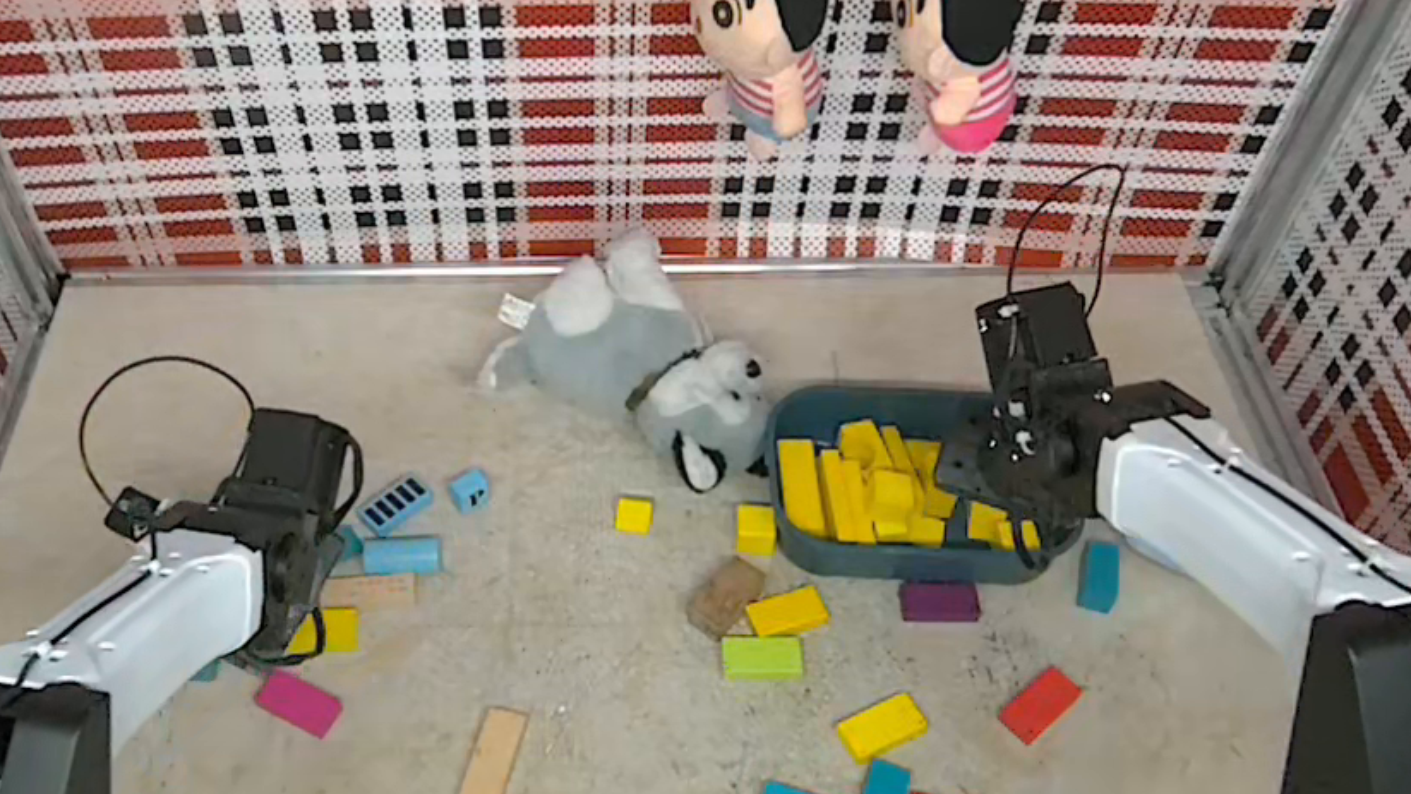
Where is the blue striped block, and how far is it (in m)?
(400, 498), 1.054 m
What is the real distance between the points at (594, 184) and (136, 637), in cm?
77.0
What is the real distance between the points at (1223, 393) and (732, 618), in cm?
53.9
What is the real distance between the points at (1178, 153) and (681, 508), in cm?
59.0
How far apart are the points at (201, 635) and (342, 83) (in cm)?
64.2
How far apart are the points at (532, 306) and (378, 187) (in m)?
0.241
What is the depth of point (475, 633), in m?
0.986
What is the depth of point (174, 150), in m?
1.167
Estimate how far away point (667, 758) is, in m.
0.925
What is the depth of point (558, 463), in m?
1.090
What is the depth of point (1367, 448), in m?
1.074
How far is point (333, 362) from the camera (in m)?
1.175
